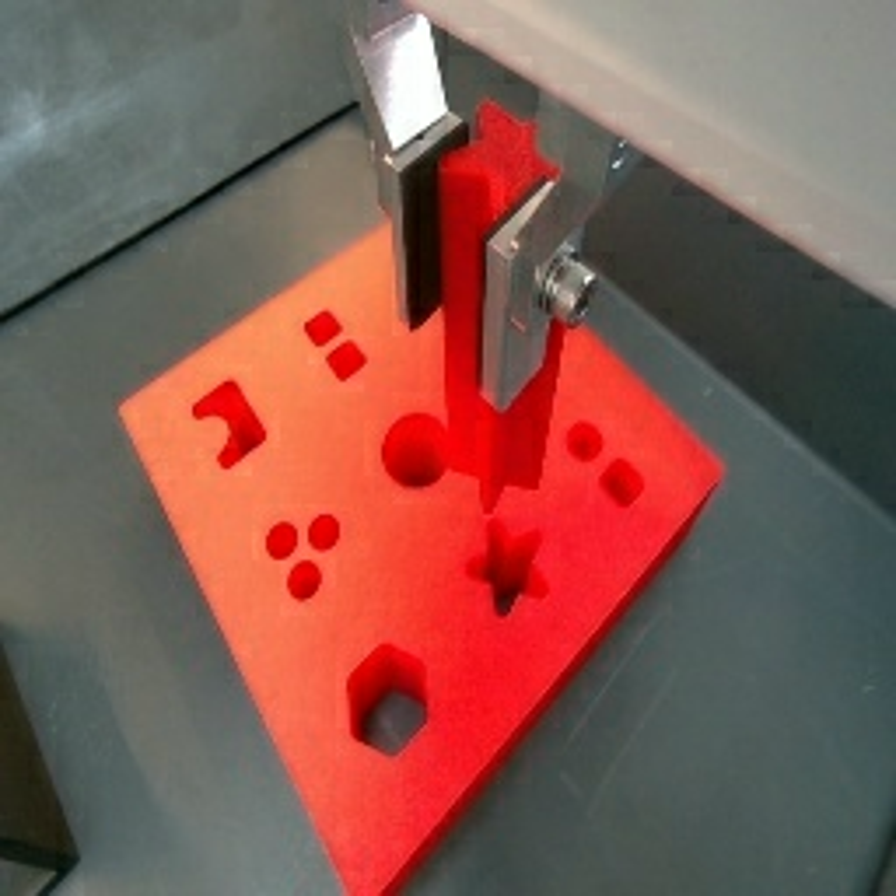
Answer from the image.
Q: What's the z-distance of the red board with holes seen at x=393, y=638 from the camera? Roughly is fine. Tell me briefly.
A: The depth is 24 cm.
